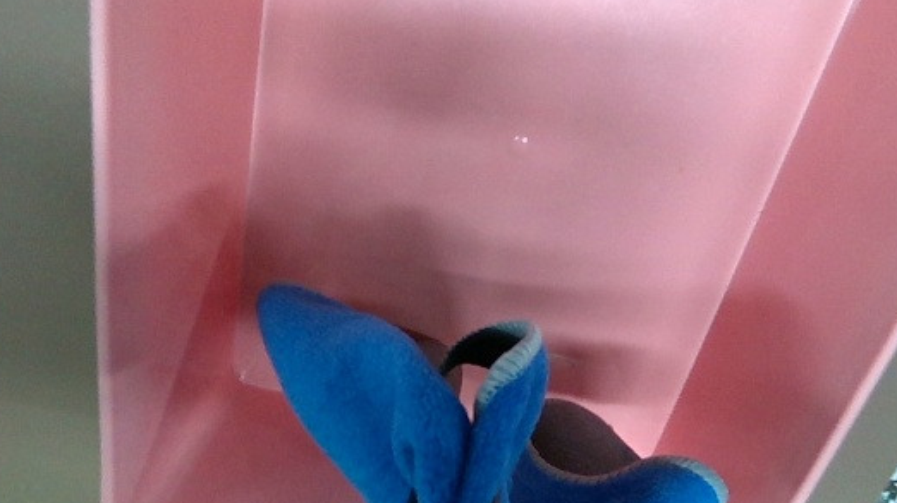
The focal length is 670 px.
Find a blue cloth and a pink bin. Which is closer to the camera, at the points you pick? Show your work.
Blue cloth: pixel (578, 495), depth ~ 17.8 cm
Pink bin: pixel (689, 112), depth ~ 27.0 cm
Comparison: 17.8 < 27.0
Closer to the camera: blue cloth
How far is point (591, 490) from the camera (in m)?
0.179
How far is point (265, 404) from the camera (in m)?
0.318
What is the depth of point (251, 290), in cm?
30.8
